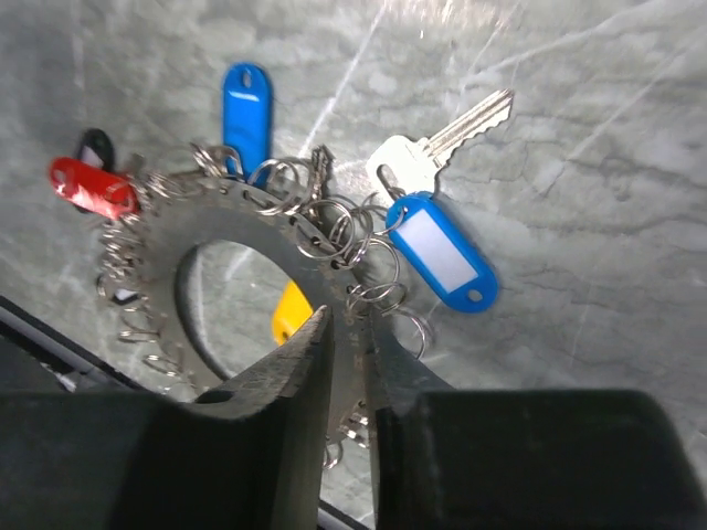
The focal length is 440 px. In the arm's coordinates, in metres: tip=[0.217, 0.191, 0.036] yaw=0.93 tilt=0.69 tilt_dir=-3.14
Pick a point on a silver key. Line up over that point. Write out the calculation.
Silver key: pixel (413, 162)
Spot straight below the gripper: (378, 290)
Offset right in the image ≈ 0.014 m
Offset up in the image ≈ 0.050 m
Image right, in the arm's axes = (cos(yaw), sin(yaw)) = (cos(0.93), sin(0.93)) = (0.598, 0.802)
Image up, in the arm's axes = (-sin(yaw), cos(yaw)) = (-0.802, 0.598)
Move = offset right × image right + offset up × image up = 0.014 × (0.598, 0.802) + 0.050 × (-0.802, 0.598) = (-0.032, 0.041) m
New position = tip + move = (0.217, 0.191) + (-0.032, 0.041) = (0.185, 0.232) m
Distance to move = √((-0.032)² + 0.041²) = 0.052 m
Lined up already (within 0.02 m)? 0.052 ≥ 0.02, so no
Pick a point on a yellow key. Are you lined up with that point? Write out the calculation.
Yellow key: pixel (293, 311)
Spot straight below the gripper: (378, 290)
Offset right in the image ≈ -0.039 m
Offset up in the image ≈ -0.015 m
Image right, in the arm's axes = (cos(yaw), sin(yaw)) = (cos(0.93), sin(0.93)) = (0.598, 0.802)
Image up, in the arm's axes = (-sin(yaw), cos(yaw)) = (-0.802, 0.598)
Move = offset right × image right + offset up × image up = -0.039 × (0.598, 0.802) + (-0.015) × (-0.802, 0.598) = (-0.011, -0.040) m
New position = tip + move = (0.217, 0.191) + (-0.011, -0.040) = (0.206, 0.151) m
Distance to move = √((-0.011)² + (-0.040)²) = 0.041 m
Lined up (within 0.02 m)? 0.041 ≥ 0.02, so no
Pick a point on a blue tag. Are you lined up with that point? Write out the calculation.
Blue tag: pixel (428, 237)
Spot straight below the gripper: (378, 290)
Offset right in the image ≈ 0.021 m
Offset up in the image ≈ 0.026 m
Image right, in the arm's axes = (cos(yaw), sin(yaw)) = (cos(0.93), sin(0.93)) = (0.598, 0.802)
Image up, in the arm's axes = (-sin(yaw), cos(yaw)) = (-0.802, 0.598)
Move = offset right × image right + offset up × image up = 0.021 × (0.598, 0.802) + 0.026 × (-0.802, 0.598) = (-0.008, 0.032) m
New position = tip + move = (0.217, 0.191) + (-0.008, 0.032) = (0.209, 0.223) m
Distance to move = √((-0.008)² + 0.032²) = 0.033 m
Lined up (within 0.02 m)? 0.033 ≥ 0.02, so no
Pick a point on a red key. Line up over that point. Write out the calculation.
Red key: pixel (102, 192)
Spot straight below the gripper: (378, 290)
Offset right in the image ≈ -0.141 m
Offset up in the image ≈ 0.031 m
Image right, in the arm's axes = (cos(yaw), sin(yaw)) = (cos(0.93), sin(0.93)) = (0.598, 0.802)
Image up, in the arm's axes = (-sin(yaw), cos(yaw)) = (-0.802, 0.598)
Move = offset right × image right + offset up × image up = -0.141 × (0.598, 0.802) + 0.031 × (-0.802, 0.598) = (-0.109, -0.095) m
New position = tip + move = (0.217, 0.191) + (-0.109, -0.095) = (0.108, 0.096) m
Distance to move = √((-0.109)² + (-0.095)²) = 0.145 m
Lined up already (within 0.02 m)? 0.145 ≥ 0.02, so no
